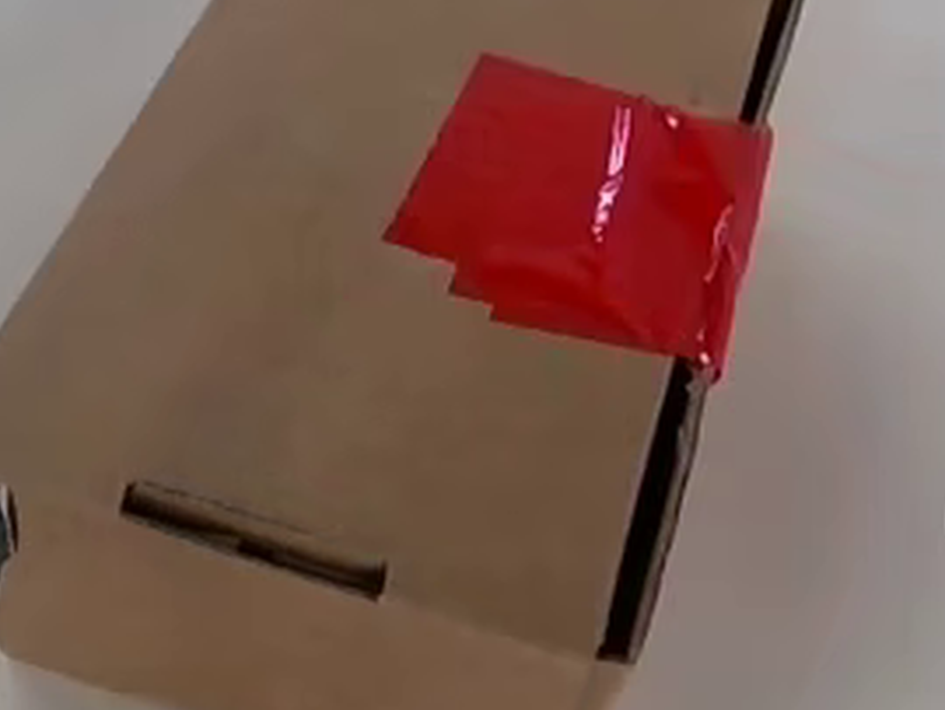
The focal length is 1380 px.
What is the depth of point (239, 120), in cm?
21.4
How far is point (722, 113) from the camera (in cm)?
22.1
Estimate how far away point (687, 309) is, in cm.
19.5
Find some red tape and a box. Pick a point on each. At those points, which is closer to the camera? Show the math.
Red tape: pixel (589, 211), depth ~ 20.5 cm
Box: pixel (341, 515), depth ~ 17.3 cm
Compare the depths: 17.3 < 20.5
Closer to the camera: box
